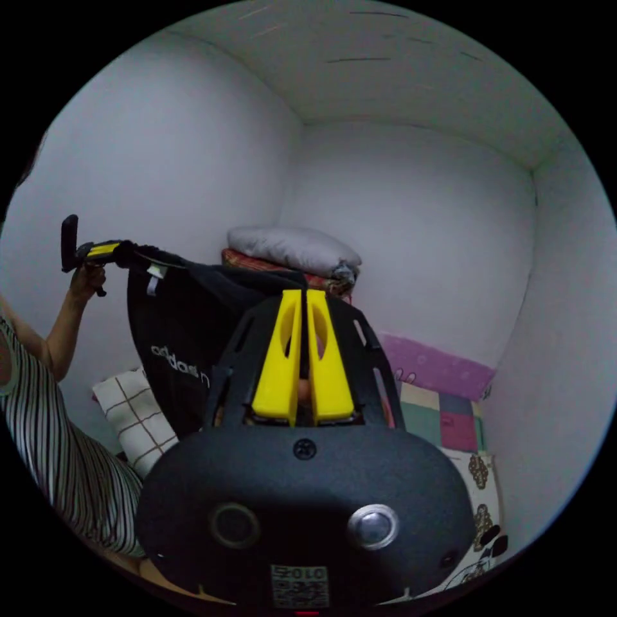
Input: How far into the scene is pixel (341, 231), counting from the camera? Roughly is fine.
Output: 5 ft
Input: Estimate the distance between the camera and pixel (204, 238). Roughly is fine.
Output: 4 ft
Input: Range to pixel (328, 206)? Roughly is fine.
Output: 5 ft
Input: Depth check: is pixel (297, 214) in front of pixel (232, 217) from the camera's point of view? Yes or no?
Output: No
